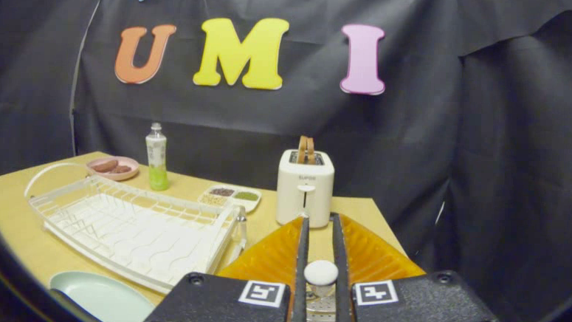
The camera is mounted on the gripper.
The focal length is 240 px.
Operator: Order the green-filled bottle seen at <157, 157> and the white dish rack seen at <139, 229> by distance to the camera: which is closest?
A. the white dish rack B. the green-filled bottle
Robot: A. the white dish rack
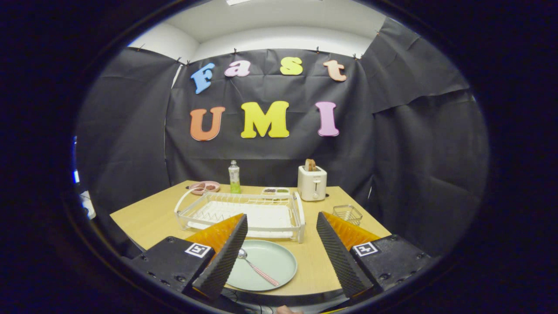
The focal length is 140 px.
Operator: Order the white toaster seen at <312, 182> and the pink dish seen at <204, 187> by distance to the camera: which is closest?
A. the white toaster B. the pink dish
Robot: A. the white toaster
